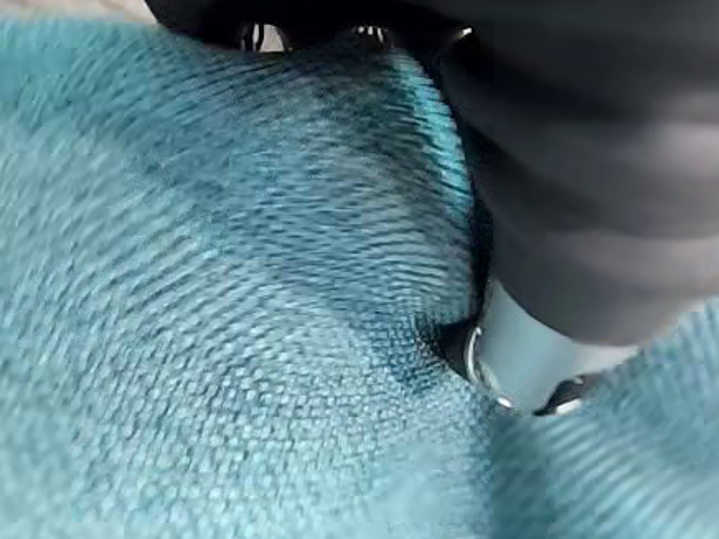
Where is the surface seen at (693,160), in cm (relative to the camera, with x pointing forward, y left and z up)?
(5.7, -3.9, 1.3)

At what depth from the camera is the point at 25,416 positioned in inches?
3.51

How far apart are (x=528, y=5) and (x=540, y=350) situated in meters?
0.050

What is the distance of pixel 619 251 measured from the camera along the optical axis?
0.071 meters

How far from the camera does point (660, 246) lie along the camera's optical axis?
0.068 meters

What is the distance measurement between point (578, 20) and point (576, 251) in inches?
1.27

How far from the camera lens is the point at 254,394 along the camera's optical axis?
0.268ft

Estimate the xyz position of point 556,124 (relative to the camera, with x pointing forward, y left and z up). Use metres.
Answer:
(0.063, -0.025, 0.018)

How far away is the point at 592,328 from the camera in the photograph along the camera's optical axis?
8.1cm

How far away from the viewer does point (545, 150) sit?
0.215ft

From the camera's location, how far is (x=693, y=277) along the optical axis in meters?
0.071

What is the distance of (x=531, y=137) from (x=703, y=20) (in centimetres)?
2.3

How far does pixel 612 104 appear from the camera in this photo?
2.27 inches

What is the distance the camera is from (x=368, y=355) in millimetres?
86

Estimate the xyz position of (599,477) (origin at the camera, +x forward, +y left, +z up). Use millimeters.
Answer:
(91, -43, -38)

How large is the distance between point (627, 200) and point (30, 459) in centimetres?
9.8
